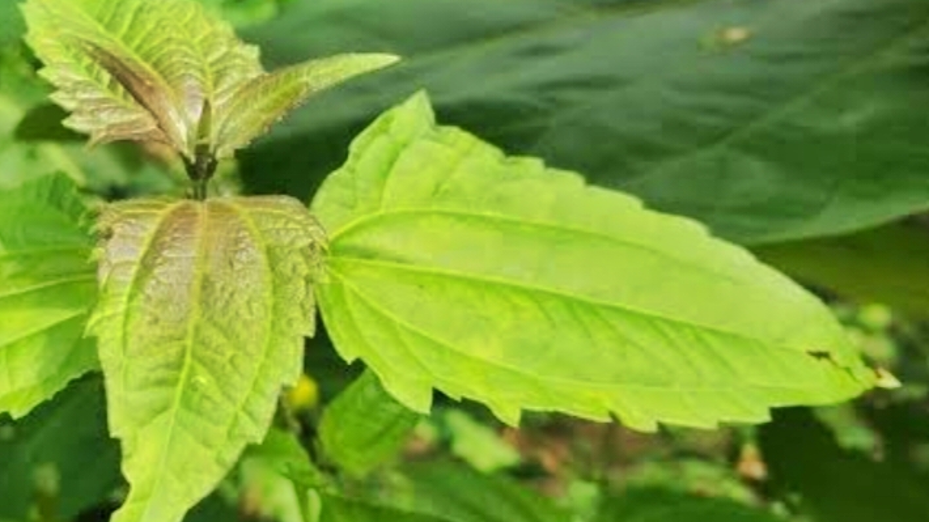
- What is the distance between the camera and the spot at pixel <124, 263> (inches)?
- 11.1 in, roughly.
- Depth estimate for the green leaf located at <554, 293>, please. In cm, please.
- 28.9 cm.
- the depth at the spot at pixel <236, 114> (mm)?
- The spot at pixel <236, 114> sits about 312 mm away.
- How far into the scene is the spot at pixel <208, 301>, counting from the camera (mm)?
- It's about 277 mm away.
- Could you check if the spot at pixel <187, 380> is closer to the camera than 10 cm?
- no
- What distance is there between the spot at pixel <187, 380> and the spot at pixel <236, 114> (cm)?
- About 5.8 cm.
